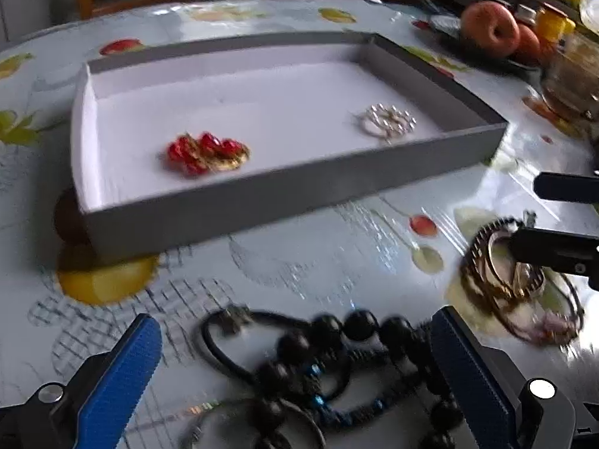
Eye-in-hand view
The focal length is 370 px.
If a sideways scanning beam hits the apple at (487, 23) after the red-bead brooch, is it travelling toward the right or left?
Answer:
right
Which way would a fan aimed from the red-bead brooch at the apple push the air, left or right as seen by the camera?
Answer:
right
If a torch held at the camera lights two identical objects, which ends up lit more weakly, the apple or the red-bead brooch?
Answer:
the apple
